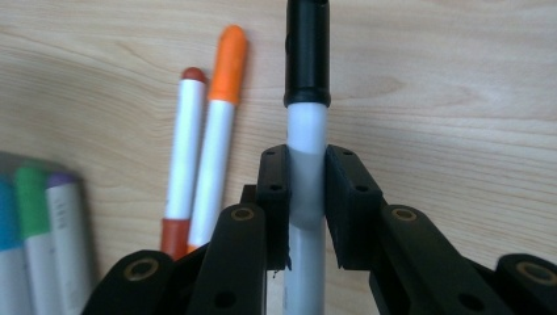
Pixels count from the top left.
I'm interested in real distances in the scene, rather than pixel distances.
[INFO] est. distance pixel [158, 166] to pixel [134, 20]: 4.2 inches
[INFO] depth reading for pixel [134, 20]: 7.9 inches
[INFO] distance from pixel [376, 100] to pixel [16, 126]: 10.0 inches
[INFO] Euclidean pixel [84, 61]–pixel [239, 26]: 4.9 inches
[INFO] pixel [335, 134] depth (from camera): 6.2 inches
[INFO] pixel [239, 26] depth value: 6.6 inches
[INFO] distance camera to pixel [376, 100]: 6.1 inches
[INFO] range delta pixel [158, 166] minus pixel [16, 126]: -1.2 inches
